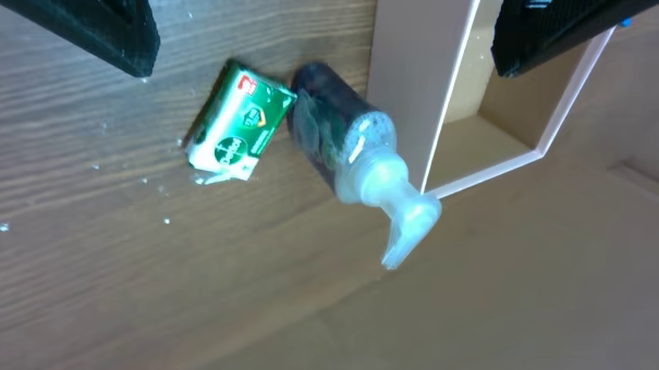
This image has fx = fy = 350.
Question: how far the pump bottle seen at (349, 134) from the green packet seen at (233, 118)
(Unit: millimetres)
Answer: 92 mm

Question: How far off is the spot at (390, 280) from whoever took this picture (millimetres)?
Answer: 647 mm

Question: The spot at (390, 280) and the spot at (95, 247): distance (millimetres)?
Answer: 478 mm

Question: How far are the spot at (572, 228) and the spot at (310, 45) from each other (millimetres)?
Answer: 735 mm

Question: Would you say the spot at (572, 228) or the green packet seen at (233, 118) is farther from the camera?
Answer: the spot at (572, 228)

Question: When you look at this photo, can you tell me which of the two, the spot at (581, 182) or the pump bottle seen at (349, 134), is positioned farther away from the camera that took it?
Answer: the spot at (581, 182)

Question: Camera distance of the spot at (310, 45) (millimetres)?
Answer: 293 mm

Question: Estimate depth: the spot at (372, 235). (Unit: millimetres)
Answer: 527 mm

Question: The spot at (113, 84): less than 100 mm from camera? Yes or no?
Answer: no

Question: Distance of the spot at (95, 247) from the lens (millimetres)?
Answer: 312 mm

